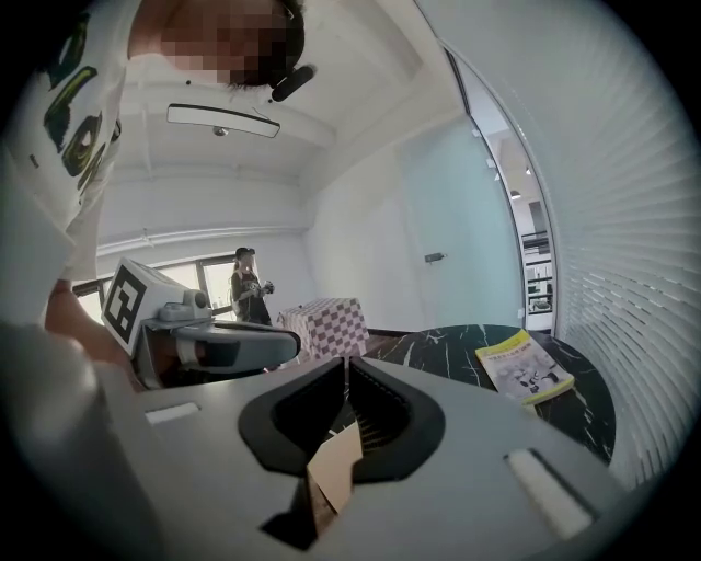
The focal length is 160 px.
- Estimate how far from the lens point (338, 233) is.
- 2.59m.
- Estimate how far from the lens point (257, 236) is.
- 2.71m.
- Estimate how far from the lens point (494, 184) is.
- 1.11m.
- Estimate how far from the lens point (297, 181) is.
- 3.19m.
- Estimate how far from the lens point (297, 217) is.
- 3.06m.
